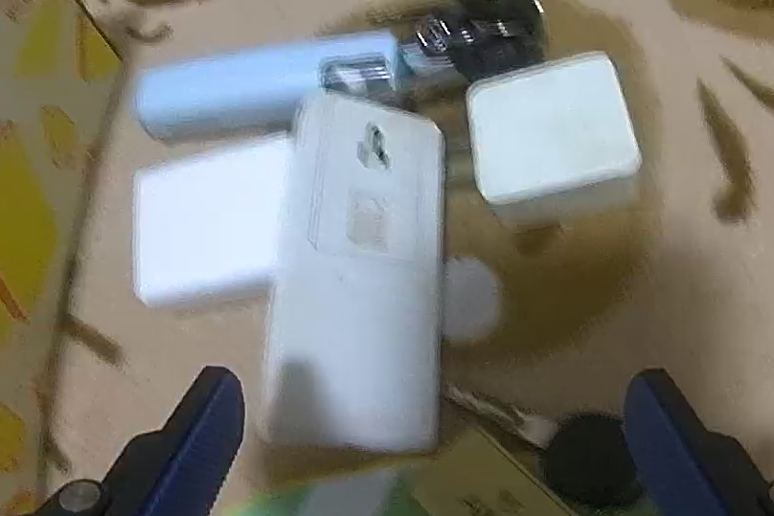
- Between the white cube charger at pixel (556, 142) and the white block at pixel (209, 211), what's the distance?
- ~116 millimeters.
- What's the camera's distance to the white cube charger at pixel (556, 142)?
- ~180 millimeters.
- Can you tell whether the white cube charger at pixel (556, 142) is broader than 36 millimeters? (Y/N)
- Y.
